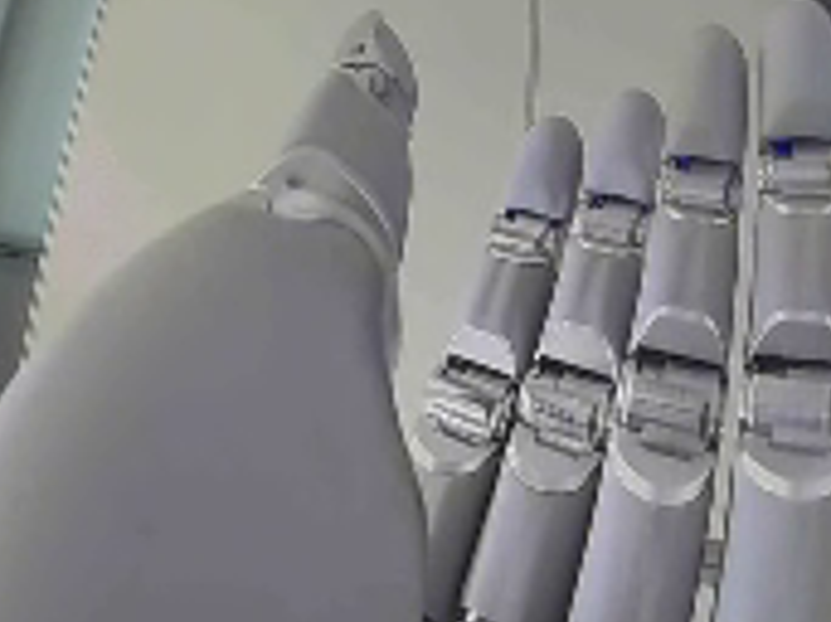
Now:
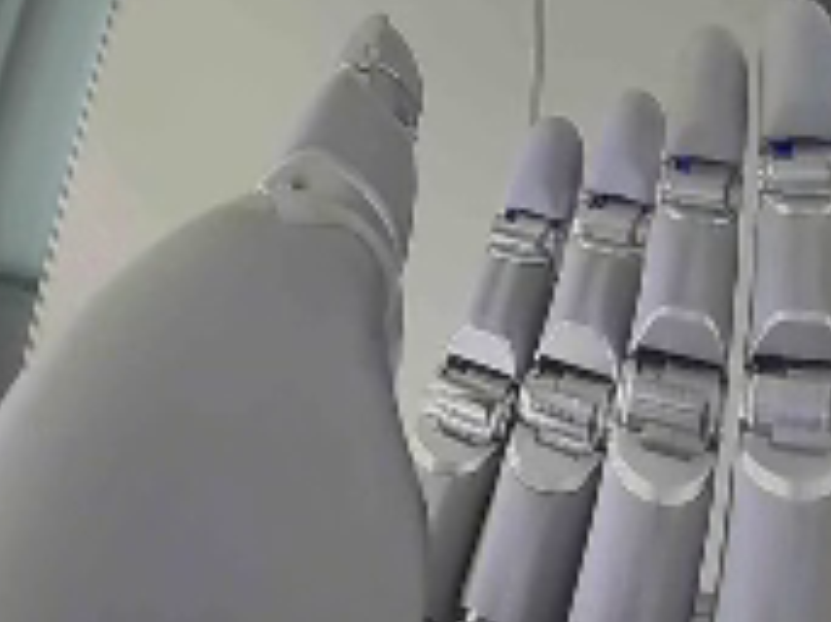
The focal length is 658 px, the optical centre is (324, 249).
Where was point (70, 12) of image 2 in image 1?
out of view
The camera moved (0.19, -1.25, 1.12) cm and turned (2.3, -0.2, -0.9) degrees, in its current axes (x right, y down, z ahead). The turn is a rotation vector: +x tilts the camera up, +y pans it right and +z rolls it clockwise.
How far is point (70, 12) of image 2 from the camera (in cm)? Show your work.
Same point in image 1: out of view, so can't triangulate
Depth ≈ 171.3 cm
